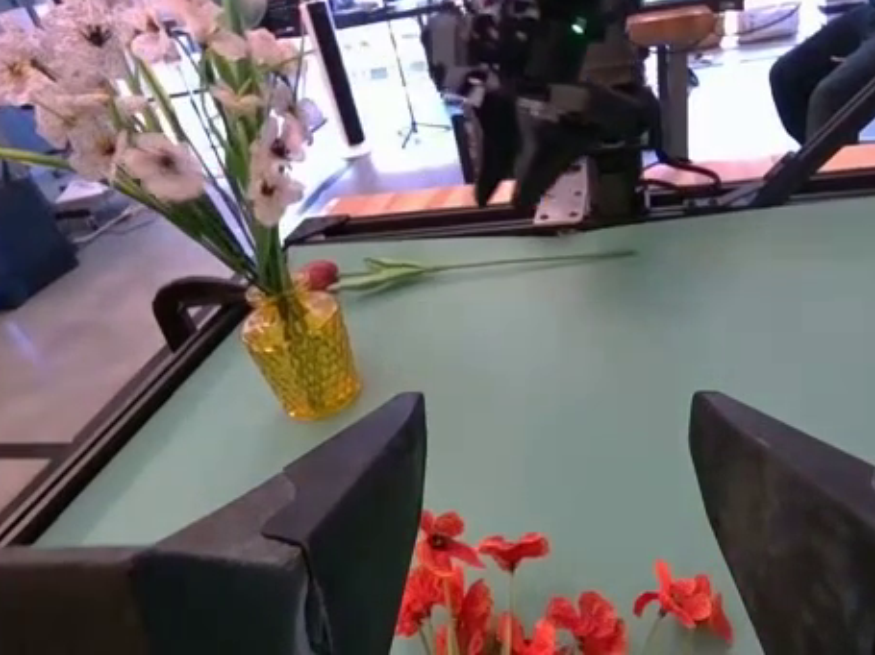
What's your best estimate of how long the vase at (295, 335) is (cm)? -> 9.5 centimeters, roughly.
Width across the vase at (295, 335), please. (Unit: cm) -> roughly 6.8 centimeters
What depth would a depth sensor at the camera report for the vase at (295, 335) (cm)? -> I'd estimate 43.5 centimeters.
